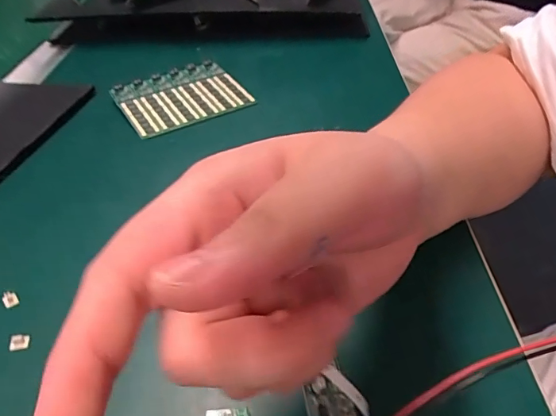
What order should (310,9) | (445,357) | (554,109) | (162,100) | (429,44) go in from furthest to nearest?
1. (429,44)
2. (310,9)
3. (162,100)
4. (554,109)
5. (445,357)

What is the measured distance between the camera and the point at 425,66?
943 millimetres

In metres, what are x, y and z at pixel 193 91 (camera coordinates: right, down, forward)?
(-0.074, -0.102, 0.405)

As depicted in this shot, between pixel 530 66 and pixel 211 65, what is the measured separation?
0.276m

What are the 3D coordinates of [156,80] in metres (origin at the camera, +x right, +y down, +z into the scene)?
(-0.110, -0.115, 0.417)

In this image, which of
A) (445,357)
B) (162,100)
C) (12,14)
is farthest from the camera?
(12,14)

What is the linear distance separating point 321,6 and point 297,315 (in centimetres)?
45.6

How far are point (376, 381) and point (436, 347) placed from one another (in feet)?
0.105

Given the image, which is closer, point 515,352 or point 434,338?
point 515,352

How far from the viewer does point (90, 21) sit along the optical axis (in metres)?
0.497

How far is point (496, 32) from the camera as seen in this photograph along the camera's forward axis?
85.5 centimetres

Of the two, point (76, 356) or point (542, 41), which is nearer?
point (76, 356)

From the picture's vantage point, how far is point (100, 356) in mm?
97

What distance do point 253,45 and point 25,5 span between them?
115.3 centimetres

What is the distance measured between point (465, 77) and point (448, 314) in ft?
0.490

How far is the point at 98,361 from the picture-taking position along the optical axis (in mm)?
96

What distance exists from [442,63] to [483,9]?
120 mm

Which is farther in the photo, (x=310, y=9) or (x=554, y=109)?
(x=310, y=9)

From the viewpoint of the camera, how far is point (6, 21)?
1332 mm

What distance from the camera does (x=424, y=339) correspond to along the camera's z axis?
0.213 metres

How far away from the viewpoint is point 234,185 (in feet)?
0.410

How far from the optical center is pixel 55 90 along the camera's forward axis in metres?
0.431

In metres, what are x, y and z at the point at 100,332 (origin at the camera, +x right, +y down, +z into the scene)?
(-0.038, 0.027, 0.099)
